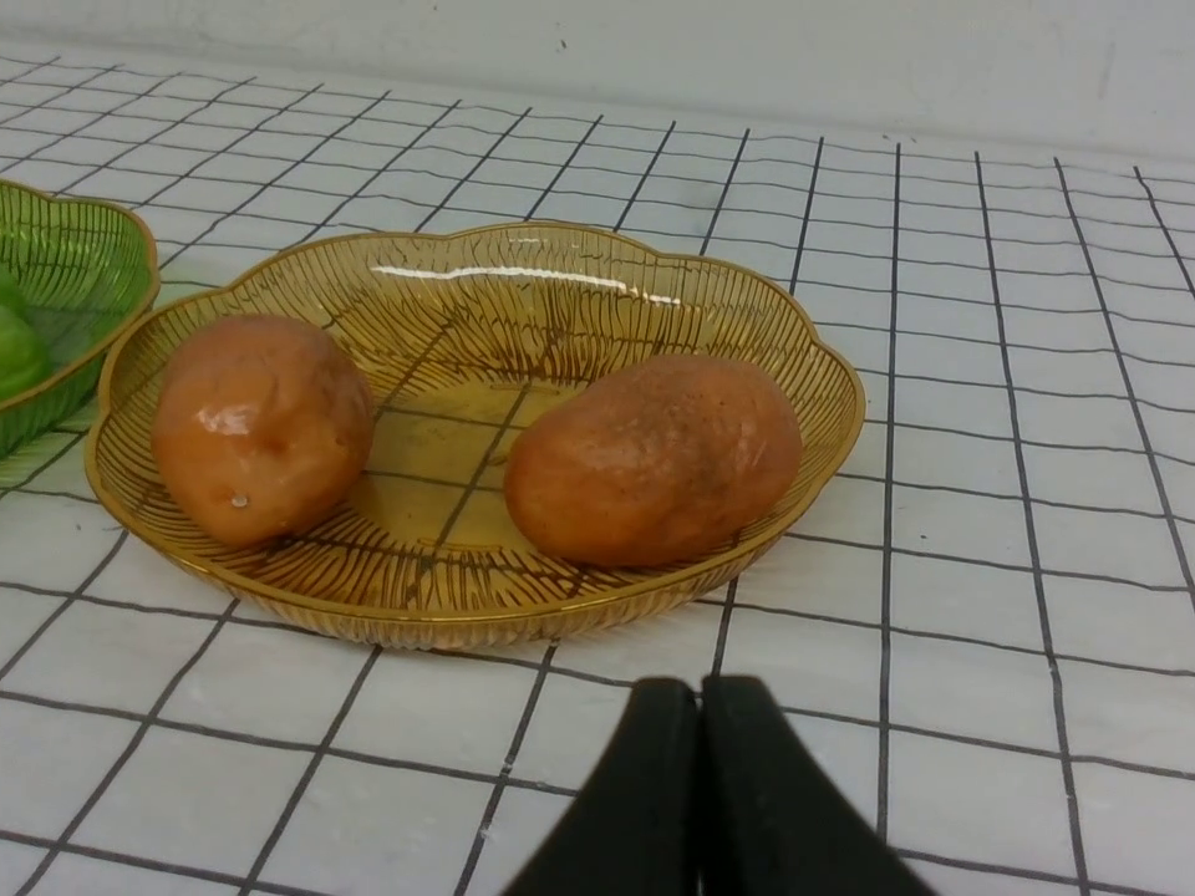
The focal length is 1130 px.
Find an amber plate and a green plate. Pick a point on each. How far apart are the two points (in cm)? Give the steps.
Amber plate: at (486, 315), depth ≈ 47.1 cm
Green plate: at (71, 244), depth ≈ 48.4 cm
Difference across the image ≈ 18.1 cm
Depth difference = 48.4 - 47.1 = 1.3 cm
Straight-line distance = sqrt(difference across the image^2 + depth difference^2) = sqrt(18.1^2 + 1.3^2) = 18.1 cm
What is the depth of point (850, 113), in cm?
73.9
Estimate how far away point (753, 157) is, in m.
0.694
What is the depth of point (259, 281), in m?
0.445
